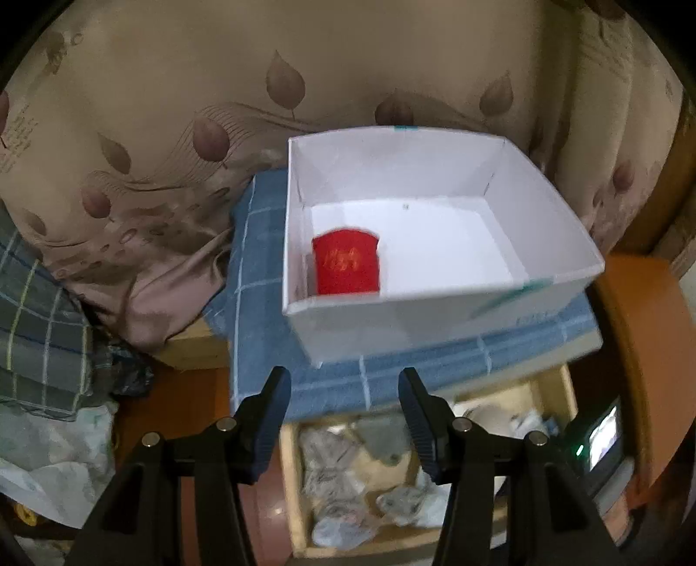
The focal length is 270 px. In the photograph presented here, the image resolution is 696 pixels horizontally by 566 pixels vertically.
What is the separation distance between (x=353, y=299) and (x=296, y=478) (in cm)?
23.7

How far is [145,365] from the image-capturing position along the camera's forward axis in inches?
25.93

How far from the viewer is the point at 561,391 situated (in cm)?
29.0

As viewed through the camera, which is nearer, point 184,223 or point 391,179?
point 391,179

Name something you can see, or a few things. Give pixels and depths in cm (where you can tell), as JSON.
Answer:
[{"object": "white box", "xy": [444, 305], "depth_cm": 17.5}, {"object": "red rolled underwear", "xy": [346, 264], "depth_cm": 24.2}, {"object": "plastic bag", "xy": [48, 457]}, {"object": "open wooden drawer", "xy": [548, 392], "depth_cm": 32.2}, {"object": "blue checked cloth", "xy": [257, 314], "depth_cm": 28.3}, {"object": "leaf-print curtain", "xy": [174, 131], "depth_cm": 27.0}]

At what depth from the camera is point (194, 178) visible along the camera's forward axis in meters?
0.364

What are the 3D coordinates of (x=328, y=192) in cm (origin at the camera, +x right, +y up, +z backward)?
(-2.1, 14.4, -33.9)

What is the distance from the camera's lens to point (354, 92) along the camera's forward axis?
275mm

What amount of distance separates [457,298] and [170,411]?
33.72 inches

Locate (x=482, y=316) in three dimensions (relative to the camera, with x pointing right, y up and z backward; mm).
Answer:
(118, -15, -207)

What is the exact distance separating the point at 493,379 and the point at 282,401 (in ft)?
0.765

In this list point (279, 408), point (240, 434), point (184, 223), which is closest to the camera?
point (240, 434)

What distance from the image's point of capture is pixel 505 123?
0.967 ft

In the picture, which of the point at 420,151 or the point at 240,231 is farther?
the point at 240,231

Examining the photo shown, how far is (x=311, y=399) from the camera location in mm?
233

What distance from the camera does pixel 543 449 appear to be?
2.12 inches

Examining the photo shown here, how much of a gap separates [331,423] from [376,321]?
0.771 feet

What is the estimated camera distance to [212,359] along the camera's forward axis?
0.646 metres
